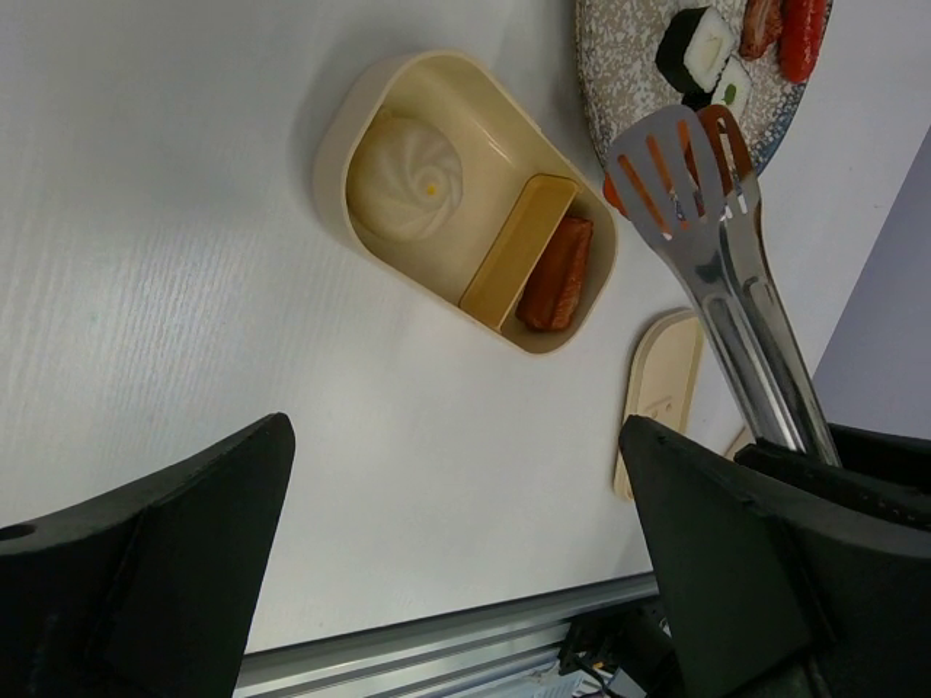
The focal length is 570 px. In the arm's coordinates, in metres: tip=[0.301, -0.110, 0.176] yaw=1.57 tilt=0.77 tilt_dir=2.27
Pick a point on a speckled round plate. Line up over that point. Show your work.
Speckled round plate: at (618, 32)
Going straight down, the gripper lands at: (259, 283)
Error right in the picture ≈ 0.227 m
Error up in the picture ≈ 0.123 m
Picture right, in the arm's axes = (cos(yaw), sin(yaw)) = (cos(1.57), sin(1.57)) = (0.001, 1.000)
Picture up, in the arm's axes = (-sin(yaw), cos(yaw)) = (-1.000, 0.001)
Move = error right × picture right + error up × picture up = 0.227 × (0.001, 1.000) + 0.123 × (-1.000, 0.001) = (-0.123, 0.227) m
Goal = tip + move = (0.301, -0.110) + (-0.123, 0.227) = (0.178, 0.117) m
Length of the move = √((-0.123)² + 0.227²) = 0.258 m
Lined up to begin with (within 0.02 m)? 0.258 ≥ 0.02, so no
